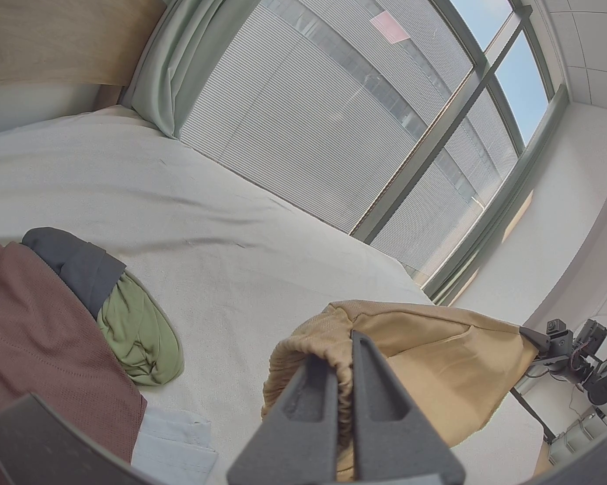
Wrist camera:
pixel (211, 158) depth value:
45.1 inches
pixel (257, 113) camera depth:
42.6 inches
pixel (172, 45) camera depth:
25.6 inches
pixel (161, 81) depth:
28.6 inches
